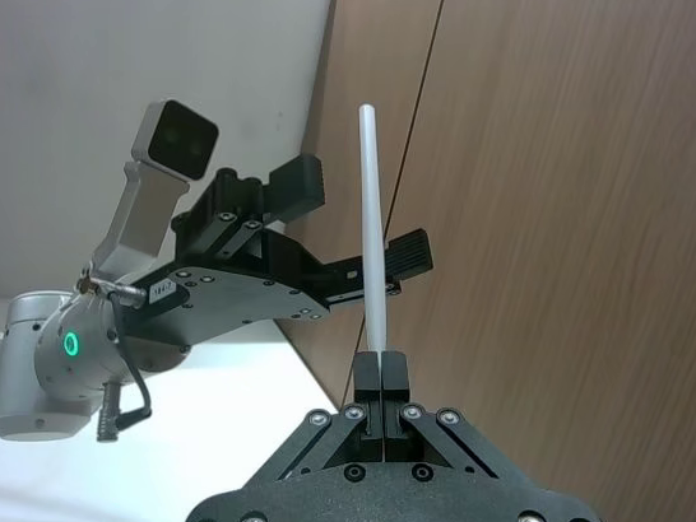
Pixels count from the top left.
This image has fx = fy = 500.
Q1. What's the camera's distance to pixel (256, 352)?
(A) 1444 millimeters
(B) 2563 millimeters
(C) 813 millimeters
(D) 4550 millimeters
A1. C

Q2. I want to know how far pixel (442, 64) is from the camera.
(A) 845 millimeters
(B) 554 millimeters
A2. B

Q3. how far apart pixel (442, 64) and pixel (256, 352)
(A) 975 millimeters
(B) 273 millimeters
(C) 516 millimeters
(D) 145 millimeters
A3. C

Q4. what is the distance from camera to pixel (241, 274) minus the distance to pixel (372, 376)
(A) 100 millimeters
(B) 52 millimeters
(C) 194 millimeters
A4. B

Q5. For pixel (391, 74) and pixel (363, 433), whose distance to the camera is larger?
(A) pixel (363, 433)
(B) pixel (391, 74)
A5. B

Q6. What distance separates pixel (367, 383) from the camera?
(A) 150 millimeters
(B) 252 millimeters
A6. A

Q7. how far pixel (241, 274) from pixel (367, 383)
(A) 80 millimeters
(B) 47 millimeters
(C) 137 millimeters
A7. A

Q8. In the actual world, pixel (391, 74) is how far from pixel (372, 376)?
(A) 572 millimeters
(B) 328 millimeters
A8. A

